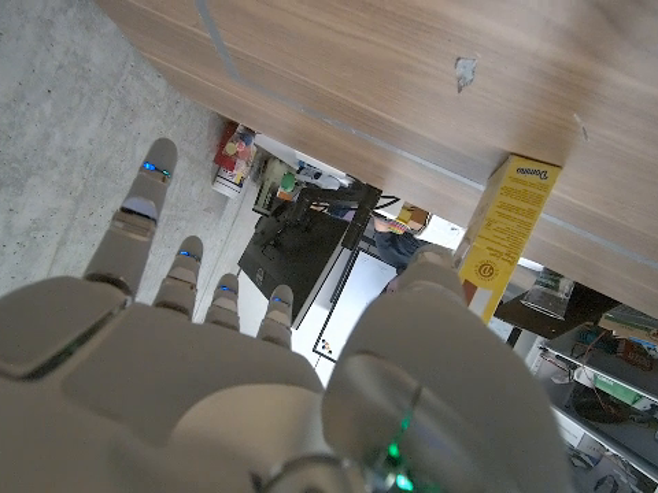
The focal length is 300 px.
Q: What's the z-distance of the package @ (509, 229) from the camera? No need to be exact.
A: Approximately 14 inches.
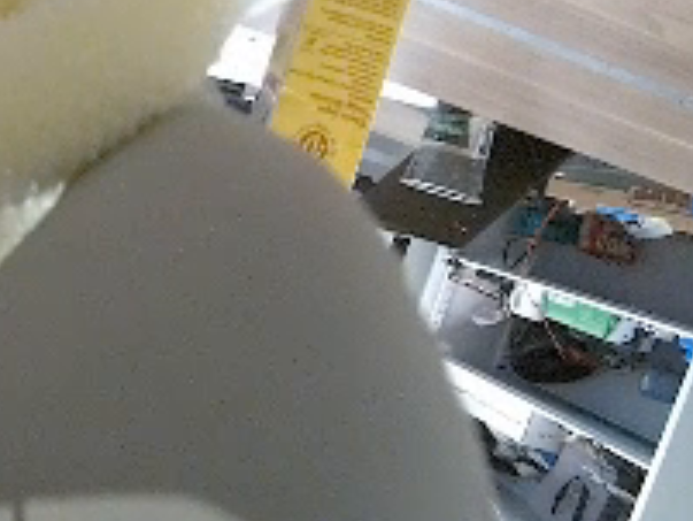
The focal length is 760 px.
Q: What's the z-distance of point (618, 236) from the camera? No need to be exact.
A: Approximately 105 inches.
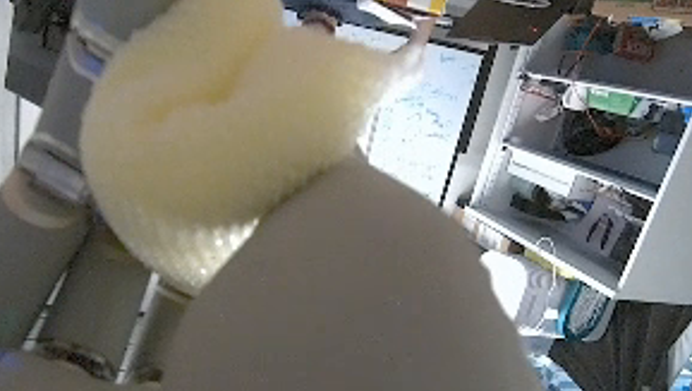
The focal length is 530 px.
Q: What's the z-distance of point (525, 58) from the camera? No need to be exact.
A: Approximately 106 inches.
